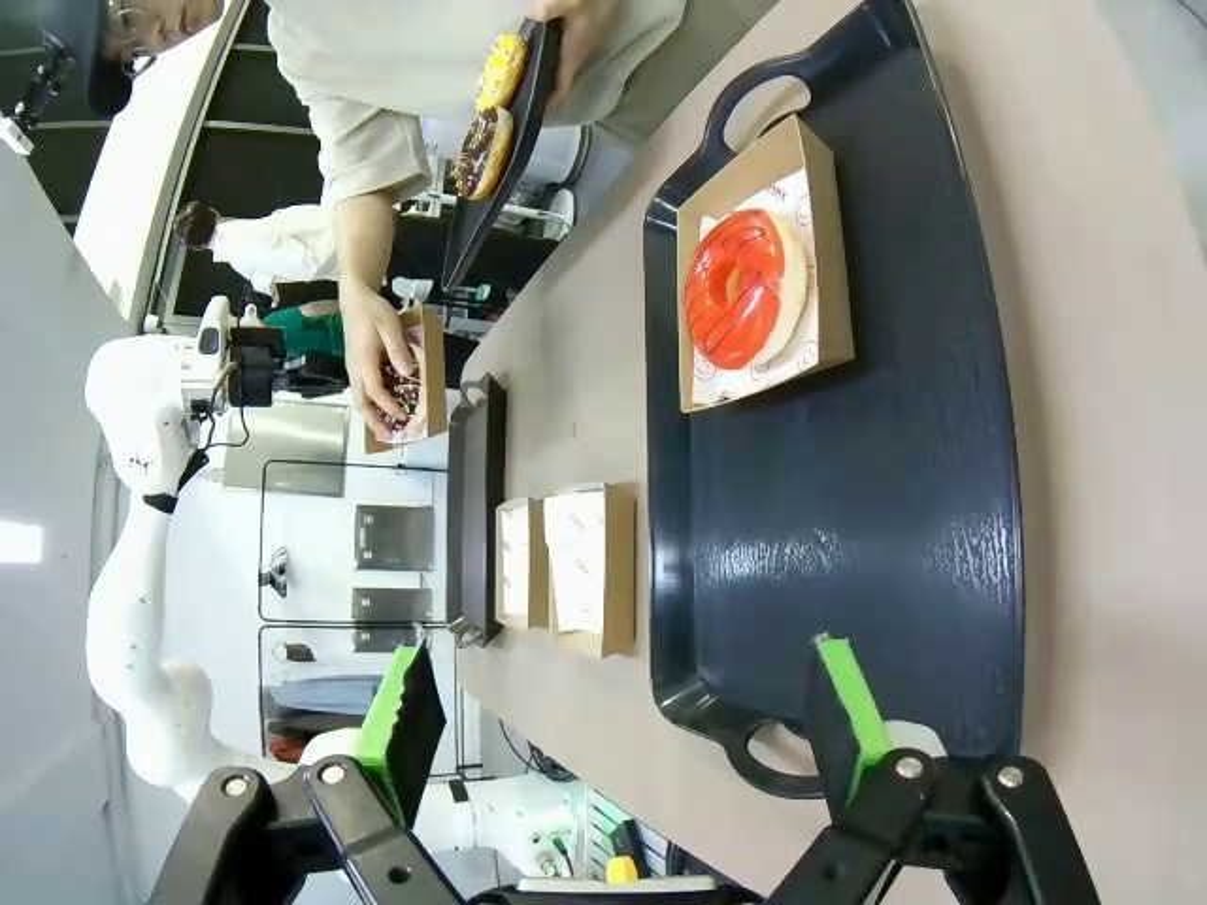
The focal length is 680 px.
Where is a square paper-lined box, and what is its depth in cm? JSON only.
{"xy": [521, 560], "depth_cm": 77.4}
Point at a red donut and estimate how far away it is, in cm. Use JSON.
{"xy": [744, 300], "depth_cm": 36.2}
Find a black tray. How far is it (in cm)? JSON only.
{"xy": [843, 500], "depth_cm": 33.0}
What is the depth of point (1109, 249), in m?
0.200
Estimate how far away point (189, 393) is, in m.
0.613
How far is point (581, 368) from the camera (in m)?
0.675
